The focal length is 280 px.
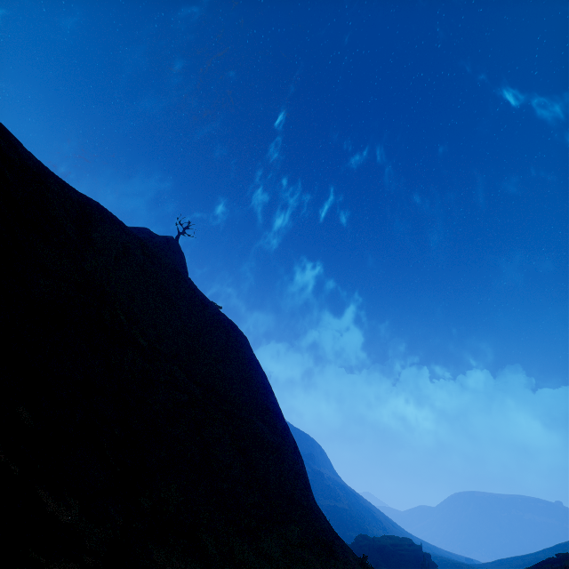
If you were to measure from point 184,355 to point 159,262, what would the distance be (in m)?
5.40

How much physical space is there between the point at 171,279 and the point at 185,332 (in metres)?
3.17

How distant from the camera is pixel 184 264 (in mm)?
27922

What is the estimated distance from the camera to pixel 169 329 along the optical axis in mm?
14914

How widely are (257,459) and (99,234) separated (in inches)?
446

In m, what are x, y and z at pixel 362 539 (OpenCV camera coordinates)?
(15.52, 50.81, 56.75)

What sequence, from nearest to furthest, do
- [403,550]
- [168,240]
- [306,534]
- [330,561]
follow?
[330,561] < [306,534] < [168,240] < [403,550]

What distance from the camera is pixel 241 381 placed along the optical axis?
57.4ft

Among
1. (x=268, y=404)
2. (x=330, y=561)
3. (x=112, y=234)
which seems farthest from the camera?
(x=268, y=404)

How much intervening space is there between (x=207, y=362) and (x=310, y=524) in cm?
926

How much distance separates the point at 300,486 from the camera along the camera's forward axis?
1388cm

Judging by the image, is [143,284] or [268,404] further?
[268,404]

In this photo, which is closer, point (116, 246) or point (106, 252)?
point (106, 252)

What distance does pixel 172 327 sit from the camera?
15.3 meters

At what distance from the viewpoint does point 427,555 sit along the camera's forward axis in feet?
174

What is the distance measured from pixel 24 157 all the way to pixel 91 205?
11.0ft

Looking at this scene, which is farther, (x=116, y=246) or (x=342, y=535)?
(x=342, y=535)

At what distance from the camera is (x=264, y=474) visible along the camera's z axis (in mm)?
12305

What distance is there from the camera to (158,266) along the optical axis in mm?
15820

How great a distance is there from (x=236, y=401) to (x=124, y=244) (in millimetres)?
9960

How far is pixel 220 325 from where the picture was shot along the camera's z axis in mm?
19734

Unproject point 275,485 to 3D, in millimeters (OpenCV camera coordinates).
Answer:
(-404, 8715, 12312)

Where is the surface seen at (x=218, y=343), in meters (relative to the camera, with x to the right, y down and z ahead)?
(-4.29, 3.83, 18.44)
